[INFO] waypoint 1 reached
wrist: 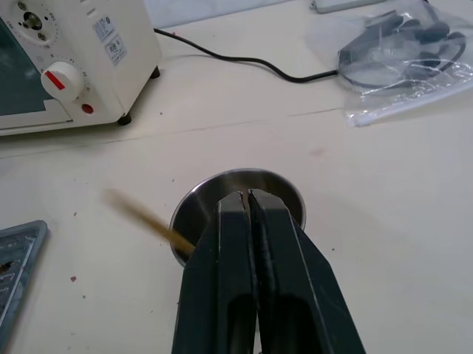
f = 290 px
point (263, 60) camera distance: 429 millimeters.
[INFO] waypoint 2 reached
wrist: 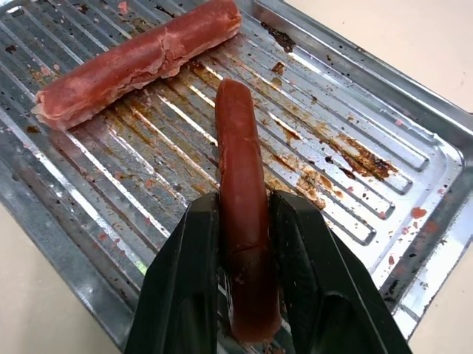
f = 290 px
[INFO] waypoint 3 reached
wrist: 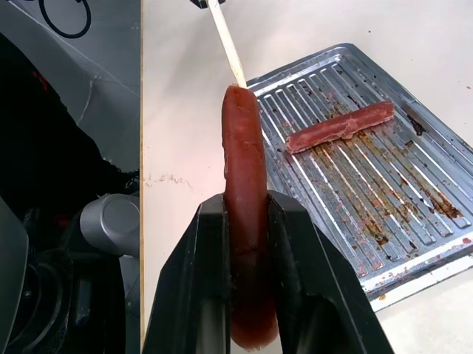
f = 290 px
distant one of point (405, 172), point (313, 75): Point (313, 75).
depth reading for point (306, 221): 70 millimeters.
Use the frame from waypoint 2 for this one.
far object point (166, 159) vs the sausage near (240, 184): Point (166, 159).
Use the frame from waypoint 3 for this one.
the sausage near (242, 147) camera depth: 94 millimeters.
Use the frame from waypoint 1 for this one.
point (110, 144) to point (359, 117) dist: 290 millimeters.
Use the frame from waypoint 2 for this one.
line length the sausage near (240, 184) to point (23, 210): 77 millimeters.
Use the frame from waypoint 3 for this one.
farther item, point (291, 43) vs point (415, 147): Point (291, 43).
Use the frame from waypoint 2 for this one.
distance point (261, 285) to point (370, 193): 63 millimeters.
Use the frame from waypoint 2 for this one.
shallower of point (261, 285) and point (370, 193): Point (261, 285).
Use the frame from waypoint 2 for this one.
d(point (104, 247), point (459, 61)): 197 millimeters.
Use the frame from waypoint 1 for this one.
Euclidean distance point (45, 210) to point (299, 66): 359 millimeters.
